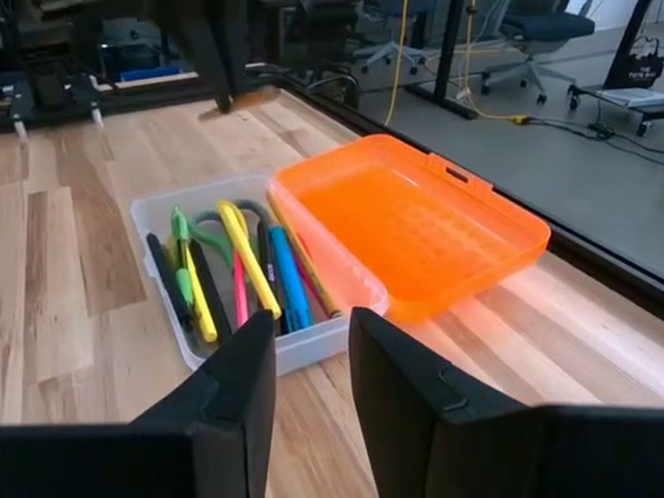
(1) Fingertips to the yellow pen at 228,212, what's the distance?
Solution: 27 cm
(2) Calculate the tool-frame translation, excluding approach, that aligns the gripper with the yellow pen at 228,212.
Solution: 4 cm to the left / 5 cm down
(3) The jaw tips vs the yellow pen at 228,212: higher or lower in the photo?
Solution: lower
